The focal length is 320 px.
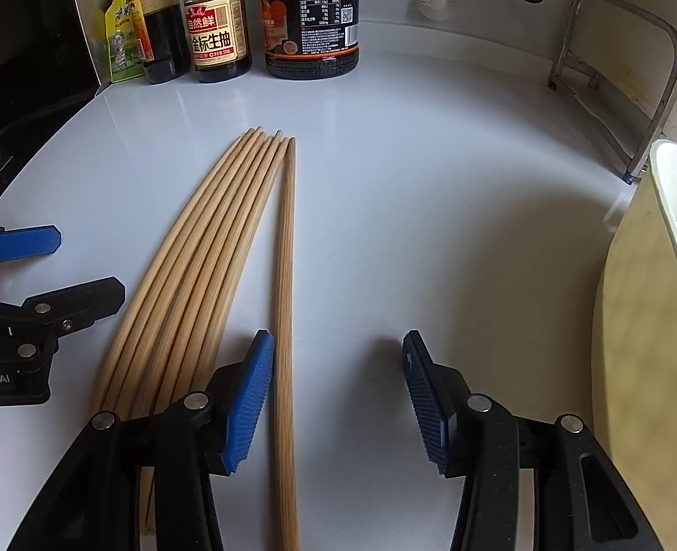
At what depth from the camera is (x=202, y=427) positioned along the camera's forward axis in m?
0.07

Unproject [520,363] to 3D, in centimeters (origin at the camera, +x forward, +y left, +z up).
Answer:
(12.3, -8.0, -3.9)

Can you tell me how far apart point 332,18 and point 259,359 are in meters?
0.29

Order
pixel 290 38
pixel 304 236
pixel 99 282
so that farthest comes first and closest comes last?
pixel 290 38
pixel 304 236
pixel 99 282

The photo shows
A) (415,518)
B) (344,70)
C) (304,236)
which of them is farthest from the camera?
(344,70)

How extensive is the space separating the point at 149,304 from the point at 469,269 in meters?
0.16

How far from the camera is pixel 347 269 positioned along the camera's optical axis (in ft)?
0.50

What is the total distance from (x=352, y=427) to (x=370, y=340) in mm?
37

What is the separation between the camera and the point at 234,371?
0.10 meters

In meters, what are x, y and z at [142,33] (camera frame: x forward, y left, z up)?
(0.245, 0.233, 0.283)

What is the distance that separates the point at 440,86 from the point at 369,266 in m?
0.24

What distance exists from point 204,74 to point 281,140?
17.7 cm

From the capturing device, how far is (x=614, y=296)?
0.10 metres

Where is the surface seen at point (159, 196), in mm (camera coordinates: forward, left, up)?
(184, 117, 51)

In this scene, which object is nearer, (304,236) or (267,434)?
(267,434)

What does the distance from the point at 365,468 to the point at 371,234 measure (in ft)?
0.36

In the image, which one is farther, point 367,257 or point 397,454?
point 367,257

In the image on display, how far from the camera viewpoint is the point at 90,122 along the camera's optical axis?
27.4 centimetres

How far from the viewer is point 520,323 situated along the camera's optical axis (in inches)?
5.27

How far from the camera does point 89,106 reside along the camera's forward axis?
308 mm

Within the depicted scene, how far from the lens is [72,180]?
0.675ft

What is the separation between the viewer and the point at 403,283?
0.15 m
